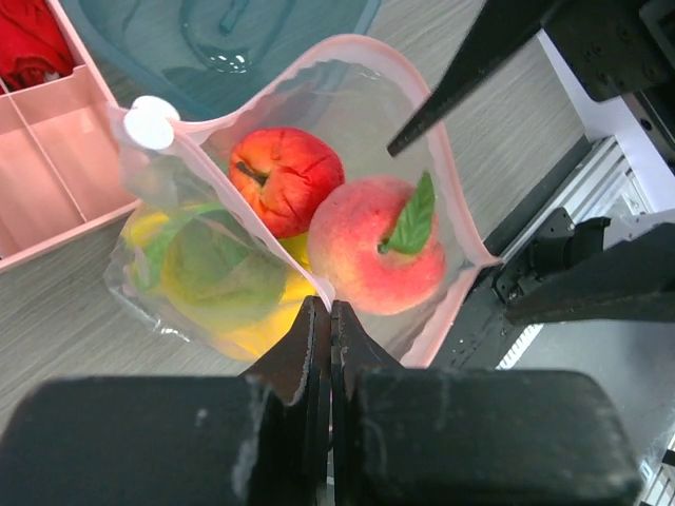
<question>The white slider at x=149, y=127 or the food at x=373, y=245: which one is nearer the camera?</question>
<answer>the white slider</answer>
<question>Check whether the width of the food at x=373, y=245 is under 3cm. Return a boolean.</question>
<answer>false</answer>
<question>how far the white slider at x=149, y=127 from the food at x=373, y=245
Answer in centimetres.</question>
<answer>10.6cm</answer>
